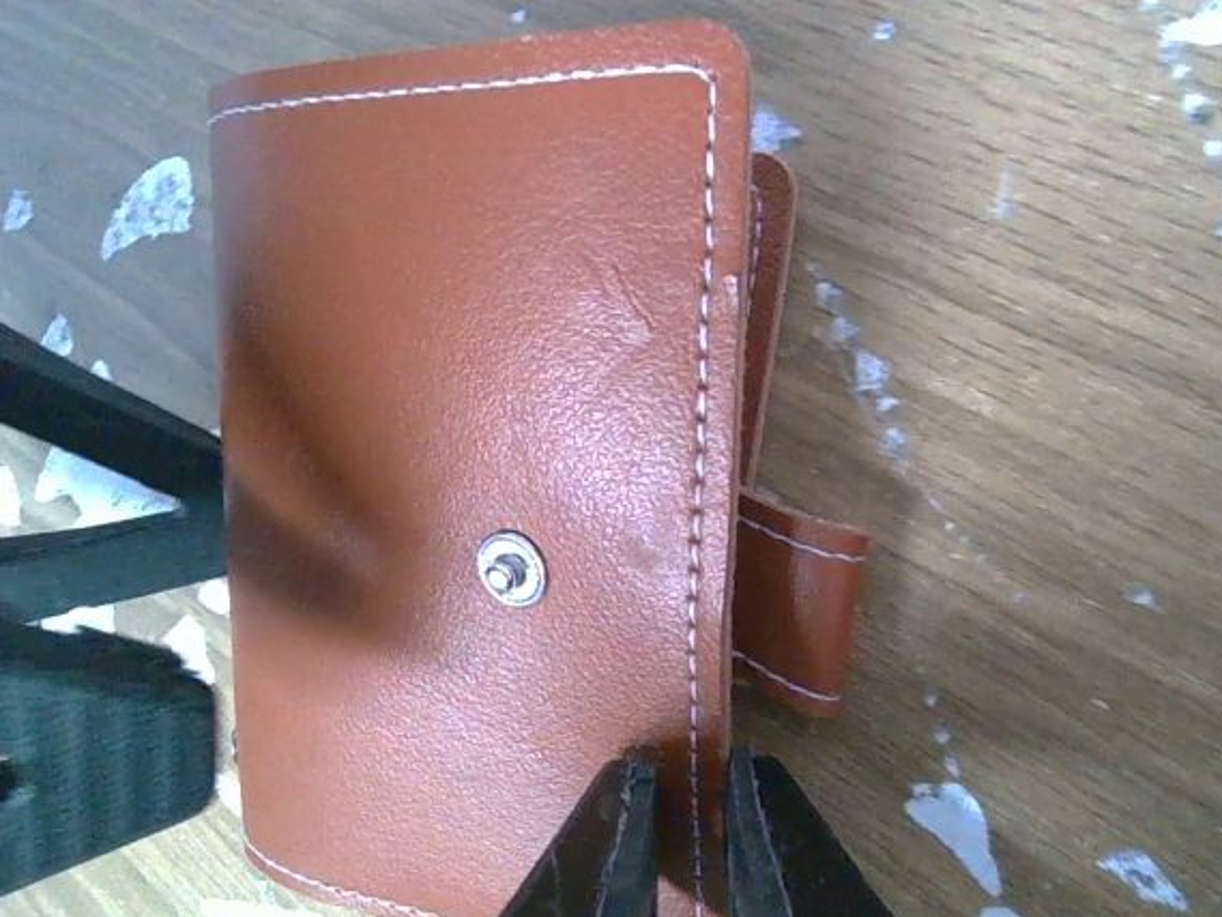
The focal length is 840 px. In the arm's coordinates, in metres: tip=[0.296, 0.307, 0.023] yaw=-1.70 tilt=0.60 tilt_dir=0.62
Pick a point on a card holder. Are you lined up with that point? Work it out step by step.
Card holder: pixel (488, 252)
Spot straight below the gripper: (695, 803)
Gap right in the picture ≈ -0.013 m
Gap up in the picture ≈ 0.060 m
Picture right, in the arm's axes = (cos(yaw), sin(yaw)) = (cos(-1.70), sin(-1.70)) = (-0.129, -0.992)
Picture up, in the arm's axes = (-sin(yaw), cos(yaw)) = (0.992, -0.129)
Move = gap right × picture right + gap up × picture up = -0.013 × (-0.129, -0.992) + 0.060 × (0.992, -0.129) = (0.061, 0.005) m
Target = tip + move = (0.296, 0.307) + (0.061, 0.005) = (0.357, 0.312) m
Distance to move = √(0.061² + 0.005²) = 0.061 m
Lined up (within 0.02 m)? 0.061 ≥ 0.02, so no
